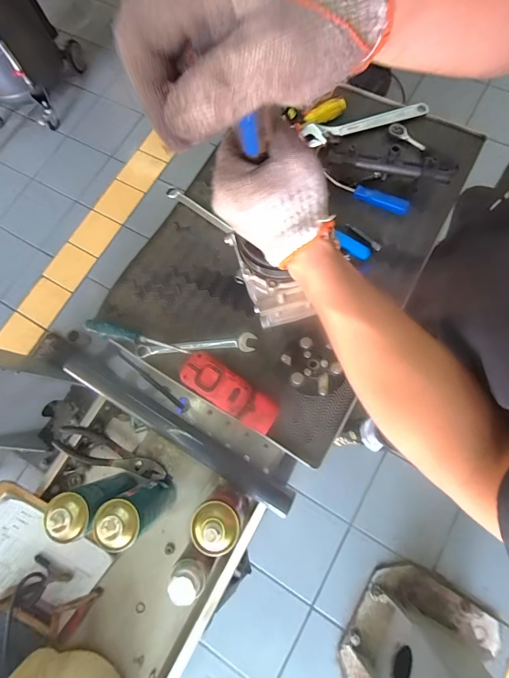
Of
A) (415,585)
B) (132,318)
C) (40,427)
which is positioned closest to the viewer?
(132,318)

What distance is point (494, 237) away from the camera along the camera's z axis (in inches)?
11.53

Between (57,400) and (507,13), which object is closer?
(507,13)

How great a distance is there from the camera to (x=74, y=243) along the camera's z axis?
5.095 ft

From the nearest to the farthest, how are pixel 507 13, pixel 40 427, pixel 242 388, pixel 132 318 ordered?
pixel 507 13 → pixel 242 388 → pixel 132 318 → pixel 40 427

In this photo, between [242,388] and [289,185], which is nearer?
[289,185]

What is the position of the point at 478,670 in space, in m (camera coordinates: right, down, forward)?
(0.588, 0.868, 0.887)

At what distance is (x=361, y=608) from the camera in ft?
3.705

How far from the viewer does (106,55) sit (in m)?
1.838

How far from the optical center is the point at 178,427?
1.844 feet

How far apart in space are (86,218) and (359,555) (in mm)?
1866

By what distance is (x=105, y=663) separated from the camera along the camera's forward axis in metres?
0.518

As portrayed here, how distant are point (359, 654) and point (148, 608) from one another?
928 millimetres

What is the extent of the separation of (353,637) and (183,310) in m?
1.212

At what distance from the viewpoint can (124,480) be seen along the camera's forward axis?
1.825 feet

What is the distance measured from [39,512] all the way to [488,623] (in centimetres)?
135.3

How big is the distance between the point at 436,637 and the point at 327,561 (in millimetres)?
349

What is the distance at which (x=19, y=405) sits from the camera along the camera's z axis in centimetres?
118.9

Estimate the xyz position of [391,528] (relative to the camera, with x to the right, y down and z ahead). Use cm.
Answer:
(49.3, 68.2, 120.3)

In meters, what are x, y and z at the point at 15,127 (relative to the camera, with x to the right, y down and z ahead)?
(-1.278, -1.130, 1.718)

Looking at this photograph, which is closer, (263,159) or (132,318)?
(263,159)

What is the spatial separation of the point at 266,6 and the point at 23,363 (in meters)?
1.450

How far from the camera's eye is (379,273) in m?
0.544
